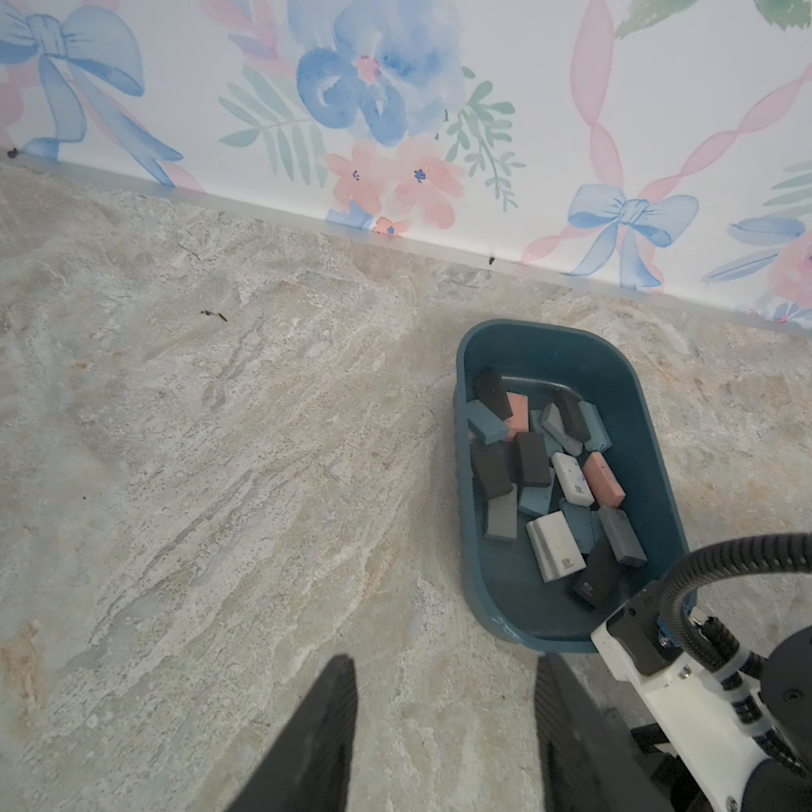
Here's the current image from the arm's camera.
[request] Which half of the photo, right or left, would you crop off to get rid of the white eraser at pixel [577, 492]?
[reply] right
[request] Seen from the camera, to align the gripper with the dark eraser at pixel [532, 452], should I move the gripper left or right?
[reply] right
